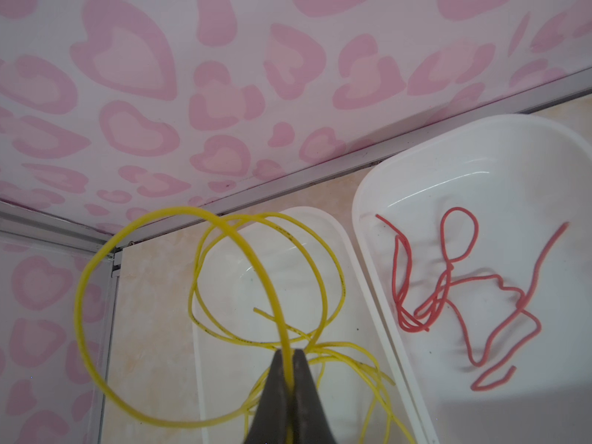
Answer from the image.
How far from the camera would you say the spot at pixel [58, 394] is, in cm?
33.8

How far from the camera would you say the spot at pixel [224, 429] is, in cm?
21.4

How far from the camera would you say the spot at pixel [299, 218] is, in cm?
23.5

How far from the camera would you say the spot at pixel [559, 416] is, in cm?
18.4

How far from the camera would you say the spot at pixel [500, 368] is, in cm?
20.1

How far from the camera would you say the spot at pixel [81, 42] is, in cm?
17.3

